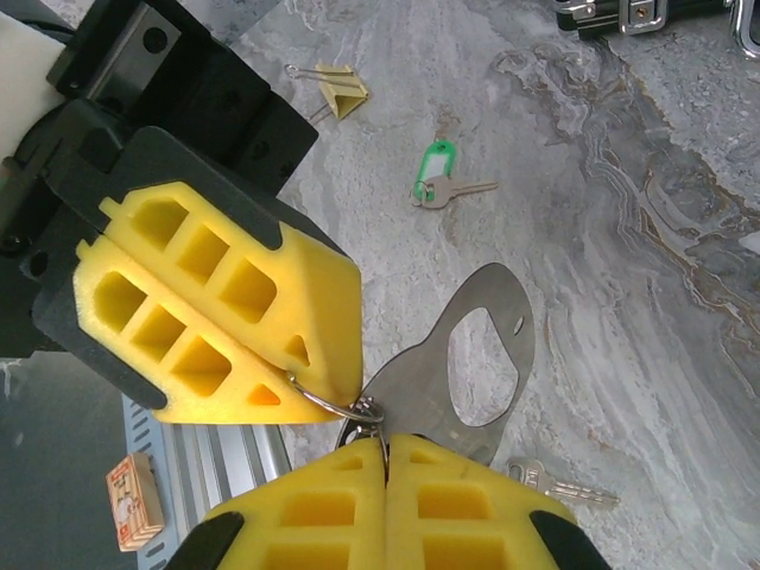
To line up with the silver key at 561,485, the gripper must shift right.
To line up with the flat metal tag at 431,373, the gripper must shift right.
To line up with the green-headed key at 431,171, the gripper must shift right.
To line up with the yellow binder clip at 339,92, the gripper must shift left.
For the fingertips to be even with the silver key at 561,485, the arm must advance 3.7in.
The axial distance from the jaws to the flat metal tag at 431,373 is 6.3in.
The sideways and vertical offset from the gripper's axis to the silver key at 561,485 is 3.5in right and 4.5in down.
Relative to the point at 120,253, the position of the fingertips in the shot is lower.
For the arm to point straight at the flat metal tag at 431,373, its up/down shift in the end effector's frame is 3.7in down.
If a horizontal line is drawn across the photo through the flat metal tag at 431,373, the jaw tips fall below it.
